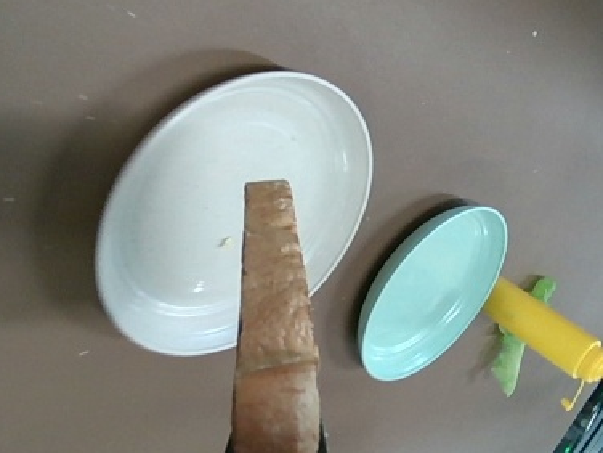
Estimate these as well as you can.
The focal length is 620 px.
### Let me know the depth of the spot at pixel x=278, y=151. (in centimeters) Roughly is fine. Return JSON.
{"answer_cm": 40}

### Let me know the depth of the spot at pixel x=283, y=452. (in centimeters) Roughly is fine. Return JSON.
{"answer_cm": 12}

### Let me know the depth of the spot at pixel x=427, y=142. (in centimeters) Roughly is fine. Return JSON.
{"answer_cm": 50}

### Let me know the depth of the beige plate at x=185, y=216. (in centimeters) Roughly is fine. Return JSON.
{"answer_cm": 37}

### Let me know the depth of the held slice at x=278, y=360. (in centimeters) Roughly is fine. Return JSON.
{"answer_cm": 13}

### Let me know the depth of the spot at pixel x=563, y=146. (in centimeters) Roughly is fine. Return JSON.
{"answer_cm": 67}

